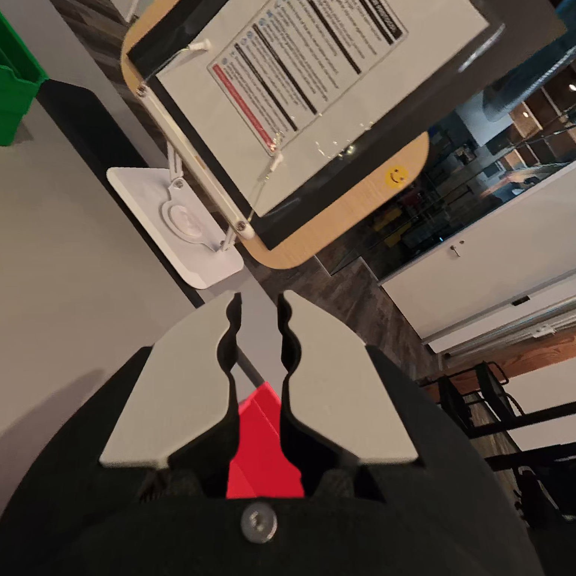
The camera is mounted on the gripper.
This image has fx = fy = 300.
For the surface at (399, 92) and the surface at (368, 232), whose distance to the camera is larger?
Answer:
surface at (368, 232)
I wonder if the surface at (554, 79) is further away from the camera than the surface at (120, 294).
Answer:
Yes
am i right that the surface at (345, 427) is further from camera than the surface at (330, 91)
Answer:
No
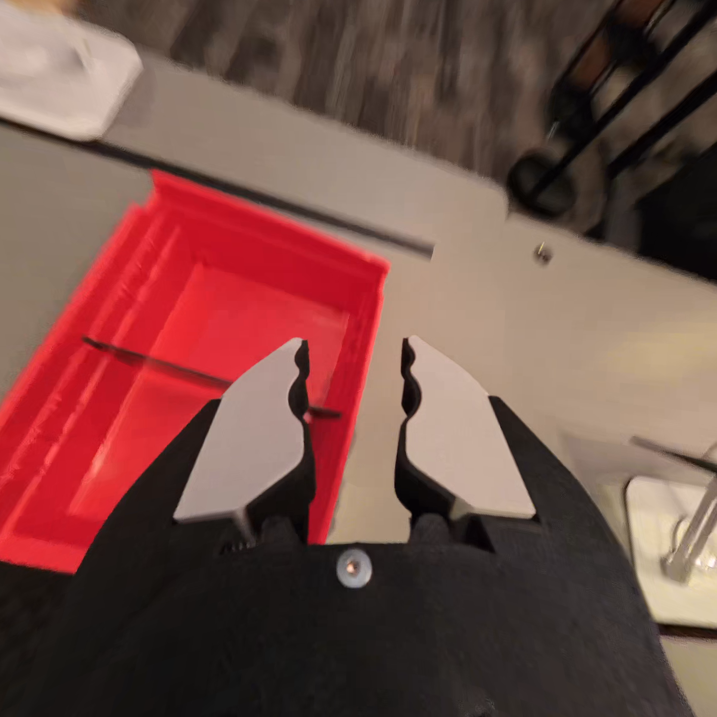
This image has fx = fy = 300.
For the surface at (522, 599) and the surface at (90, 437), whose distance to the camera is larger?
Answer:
surface at (90, 437)
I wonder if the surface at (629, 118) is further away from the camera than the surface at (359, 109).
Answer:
Yes
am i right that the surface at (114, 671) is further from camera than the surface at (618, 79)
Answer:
No
